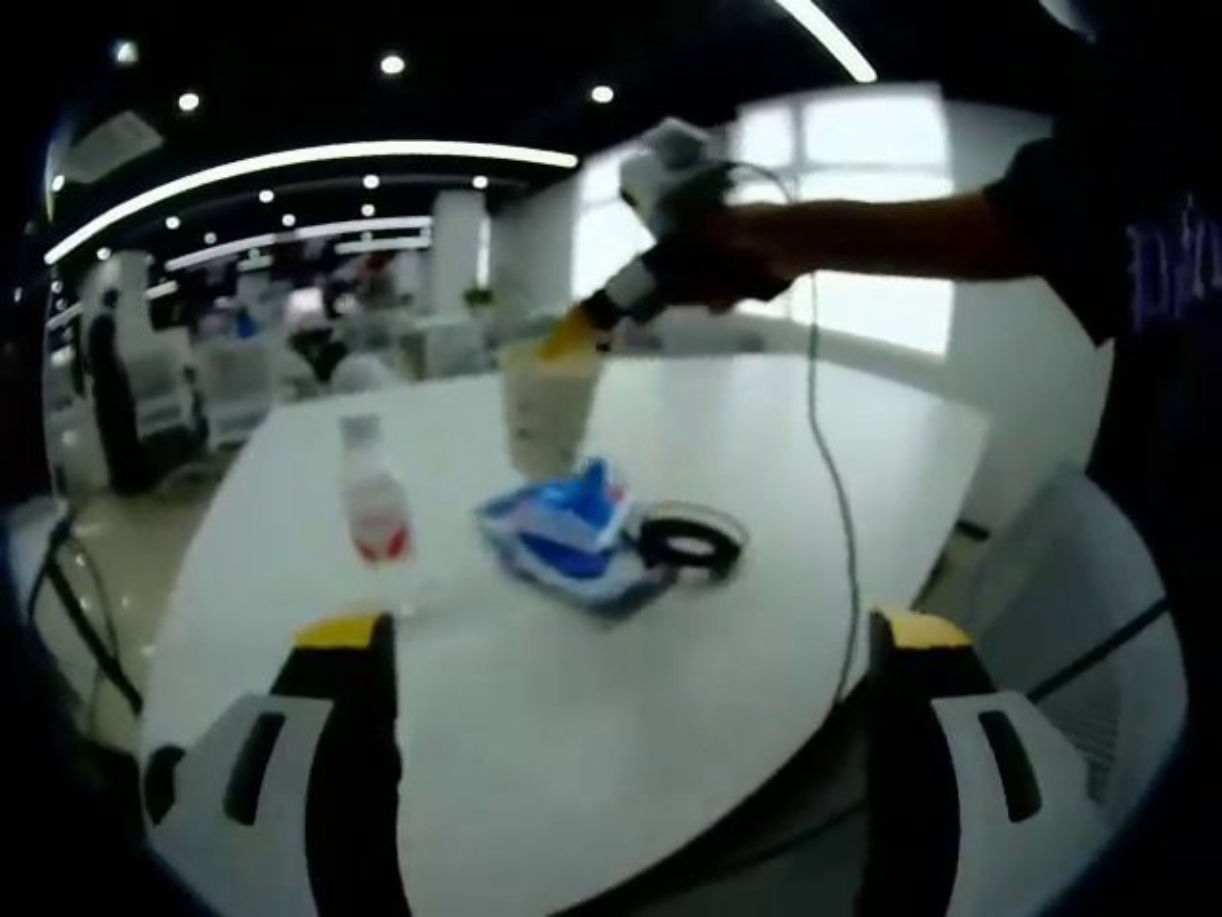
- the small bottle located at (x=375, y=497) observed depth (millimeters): 249
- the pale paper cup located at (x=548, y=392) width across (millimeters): 56
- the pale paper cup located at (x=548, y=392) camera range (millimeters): 245
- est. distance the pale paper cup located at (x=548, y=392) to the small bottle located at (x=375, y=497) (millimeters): 150
